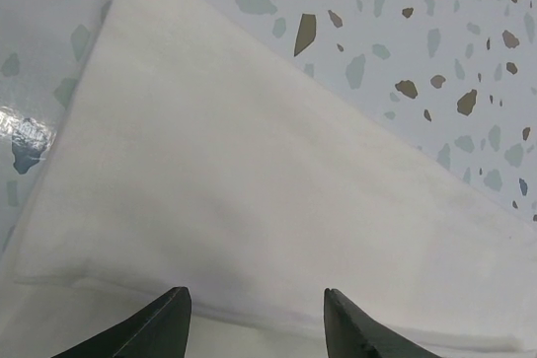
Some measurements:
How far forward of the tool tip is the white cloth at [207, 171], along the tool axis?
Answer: 2.7 in forward.
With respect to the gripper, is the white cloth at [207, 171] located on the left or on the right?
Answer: Easy: left.
